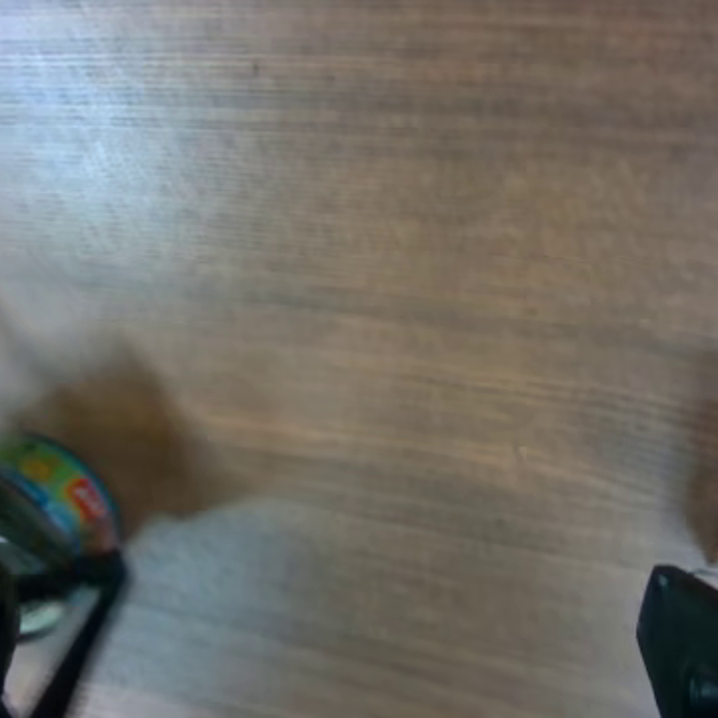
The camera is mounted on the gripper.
the can near x=12, y=507 forward separation from the jaw tips along the tool axis:
104 mm
lateral correction for the can near x=12, y=507:
left: 107 mm
